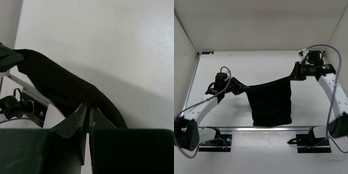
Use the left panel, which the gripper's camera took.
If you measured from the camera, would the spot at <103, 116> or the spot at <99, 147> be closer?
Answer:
spot at <99, 147>
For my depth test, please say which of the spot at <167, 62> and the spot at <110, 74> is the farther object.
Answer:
spot at <110, 74>
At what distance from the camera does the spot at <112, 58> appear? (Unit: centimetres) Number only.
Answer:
45.4
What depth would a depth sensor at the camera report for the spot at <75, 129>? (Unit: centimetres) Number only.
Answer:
7.7
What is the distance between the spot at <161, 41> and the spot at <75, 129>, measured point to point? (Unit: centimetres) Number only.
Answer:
39.1
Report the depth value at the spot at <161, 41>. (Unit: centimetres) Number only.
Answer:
37.3
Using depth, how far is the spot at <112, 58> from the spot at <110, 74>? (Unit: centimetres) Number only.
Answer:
5.4
